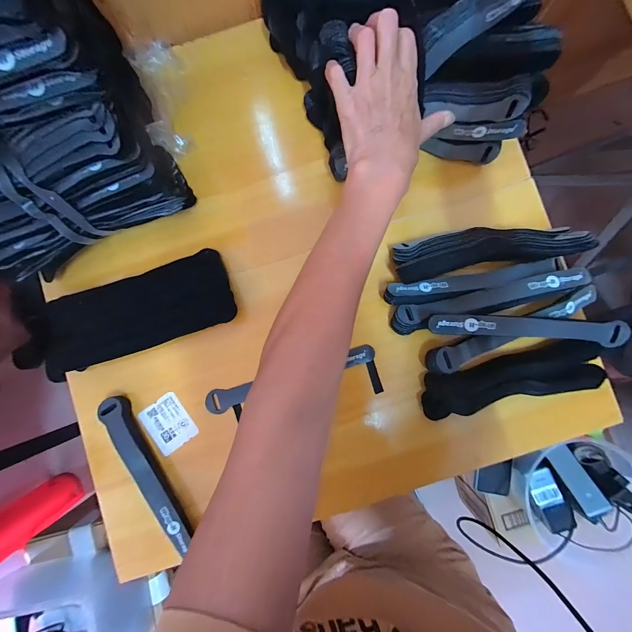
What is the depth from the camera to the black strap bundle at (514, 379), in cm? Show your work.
Edges: (422, 393), (601, 354)
Real size across the line of sight ≈ 20.6 cm
Size in pixels = √((601 - 422)² + (393 - 354)²) = 183 px
Focal length ≈ 280 px
Depth = focal length · real size / size in pixels = 280 · 20.6 / 183 = 31.5 cm
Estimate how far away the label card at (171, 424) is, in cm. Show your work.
Edges: (152, 403), (183, 445)
Real size across the line of sight ≈ 6.1 cm
Size in pixels = √((183 - 152)² + (445 - 403)²) = 52 px
Depth = focal length · real size / size in pixels = 280 · 6.1 / 52 = 32.8 cm
